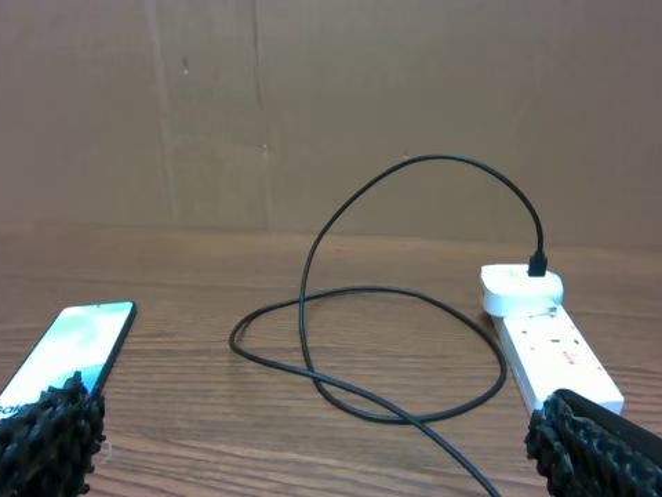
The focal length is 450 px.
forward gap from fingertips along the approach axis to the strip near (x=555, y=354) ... 21.9 centimetres
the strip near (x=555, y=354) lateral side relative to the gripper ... right
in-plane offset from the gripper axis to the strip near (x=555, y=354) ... right by 18.1 centimetres; down by 15.6 centimetres
